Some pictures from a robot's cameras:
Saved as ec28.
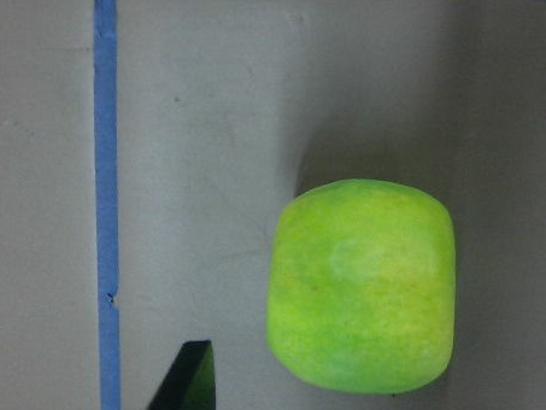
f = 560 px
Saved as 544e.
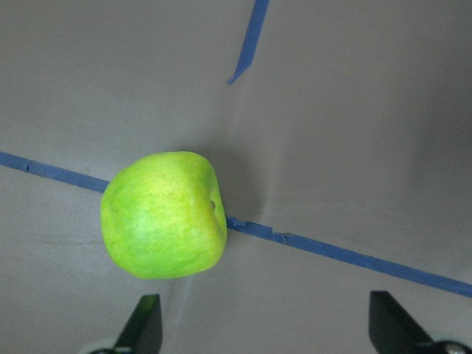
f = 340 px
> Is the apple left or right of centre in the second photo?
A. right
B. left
B
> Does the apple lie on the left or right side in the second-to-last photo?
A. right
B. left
A
